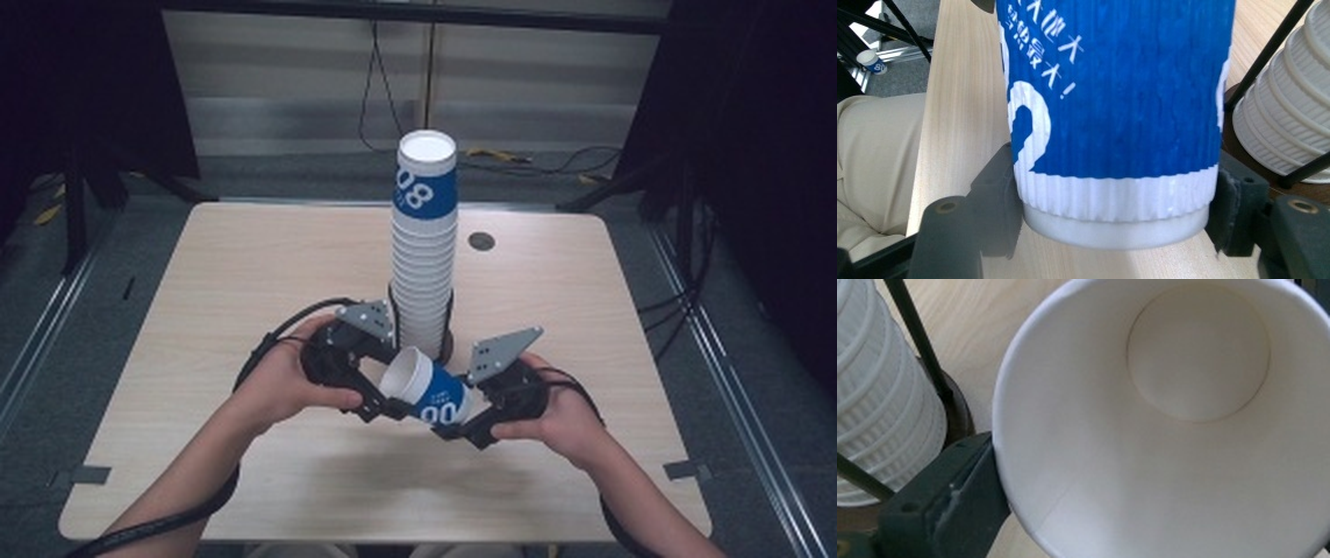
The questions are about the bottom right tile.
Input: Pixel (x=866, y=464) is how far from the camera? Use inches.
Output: Around 7 in.
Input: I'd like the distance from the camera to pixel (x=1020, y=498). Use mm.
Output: 88 mm or so.
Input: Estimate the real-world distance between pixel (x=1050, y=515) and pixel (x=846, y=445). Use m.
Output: I get 0.10 m.
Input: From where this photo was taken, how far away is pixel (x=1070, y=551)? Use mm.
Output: Around 88 mm.
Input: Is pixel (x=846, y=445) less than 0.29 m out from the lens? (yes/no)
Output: Yes
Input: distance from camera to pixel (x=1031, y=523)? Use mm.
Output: Estimated at 86 mm.
